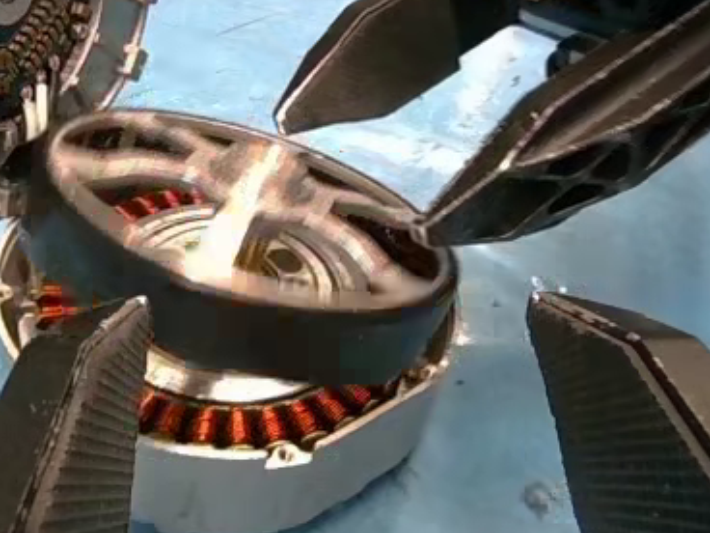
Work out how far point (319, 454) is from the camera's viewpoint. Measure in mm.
Approximately 129 millimeters.
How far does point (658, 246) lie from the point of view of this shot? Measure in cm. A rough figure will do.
Approximately 26 centimeters.
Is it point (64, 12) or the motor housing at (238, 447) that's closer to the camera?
The motor housing at (238, 447).
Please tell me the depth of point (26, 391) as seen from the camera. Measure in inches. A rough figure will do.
Approximately 3 inches.
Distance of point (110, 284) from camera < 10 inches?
Yes.
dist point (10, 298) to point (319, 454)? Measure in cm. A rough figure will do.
Approximately 7 centimeters.
